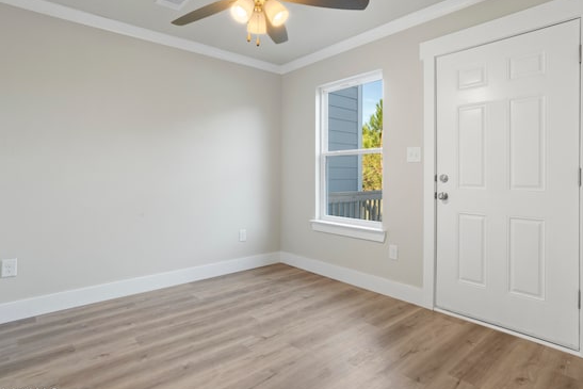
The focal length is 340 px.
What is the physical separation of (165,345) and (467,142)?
102 inches

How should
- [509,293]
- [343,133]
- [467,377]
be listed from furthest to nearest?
[343,133], [509,293], [467,377]

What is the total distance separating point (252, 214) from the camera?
13.5ft

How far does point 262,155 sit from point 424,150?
6.58 ft

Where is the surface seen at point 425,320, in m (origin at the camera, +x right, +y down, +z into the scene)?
(1.03, 0.96, 2.59)

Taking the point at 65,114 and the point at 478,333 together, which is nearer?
the point at 478,333

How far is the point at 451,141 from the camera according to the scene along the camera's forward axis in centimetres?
263

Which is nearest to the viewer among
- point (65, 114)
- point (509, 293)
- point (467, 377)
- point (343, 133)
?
point (467, 377)

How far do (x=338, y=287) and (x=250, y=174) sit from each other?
5.39 ft

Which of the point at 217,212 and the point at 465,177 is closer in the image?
the point at 465,177

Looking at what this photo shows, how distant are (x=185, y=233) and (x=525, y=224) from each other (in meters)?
2.99

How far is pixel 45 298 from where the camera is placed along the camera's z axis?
9.30 ft

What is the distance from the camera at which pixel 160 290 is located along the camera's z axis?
337cm

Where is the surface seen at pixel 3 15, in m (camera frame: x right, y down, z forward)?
(-2.13, -1.33, 2.60)

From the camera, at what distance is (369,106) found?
11.4 feet

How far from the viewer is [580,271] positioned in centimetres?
202

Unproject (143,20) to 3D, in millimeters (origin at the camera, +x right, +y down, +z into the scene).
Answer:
(-1303, -1535, 3040)

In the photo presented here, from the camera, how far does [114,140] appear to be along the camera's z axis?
3.13 meters

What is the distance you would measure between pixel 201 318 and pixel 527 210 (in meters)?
2.49

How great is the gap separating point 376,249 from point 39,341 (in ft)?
8.77

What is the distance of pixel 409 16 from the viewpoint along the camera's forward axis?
9.29ft

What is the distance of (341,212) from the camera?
384 cm

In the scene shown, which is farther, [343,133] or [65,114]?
[343,133]
